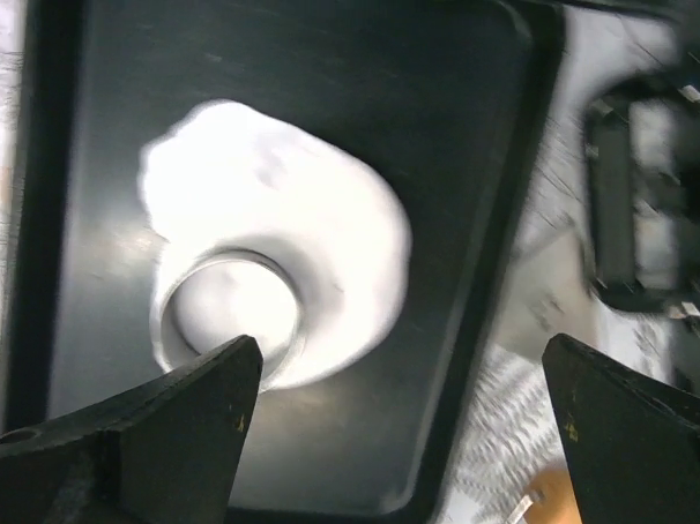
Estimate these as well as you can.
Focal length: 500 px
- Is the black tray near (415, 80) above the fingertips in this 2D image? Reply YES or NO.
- YES
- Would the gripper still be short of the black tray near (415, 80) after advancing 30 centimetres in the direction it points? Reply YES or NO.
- NO
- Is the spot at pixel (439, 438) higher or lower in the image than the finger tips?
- lower
